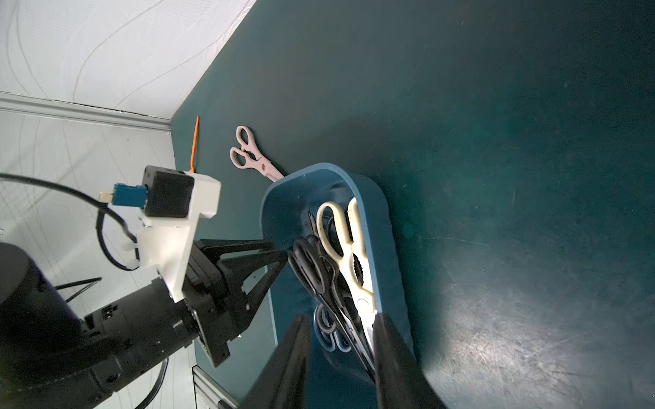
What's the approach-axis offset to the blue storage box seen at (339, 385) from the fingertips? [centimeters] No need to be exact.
The blue storage box seen at (339, 385): 9 centimeters.

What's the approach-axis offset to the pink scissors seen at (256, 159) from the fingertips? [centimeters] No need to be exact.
The pink scissors seen at (256, 159): 33 centimeters.

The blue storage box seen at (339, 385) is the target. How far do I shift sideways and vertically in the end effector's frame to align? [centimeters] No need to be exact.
It's 1 centimeter right and 22 centimeters down.

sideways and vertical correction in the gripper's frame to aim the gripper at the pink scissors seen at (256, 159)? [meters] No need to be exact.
Move 0.14 meters left and 0.03 meters down.

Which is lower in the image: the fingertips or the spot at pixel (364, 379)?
The spot at pixel (364, 379) is lower in the image.

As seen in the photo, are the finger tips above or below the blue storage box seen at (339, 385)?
In the photo, the finger tips are above the blue storage box seen at (339, 385).

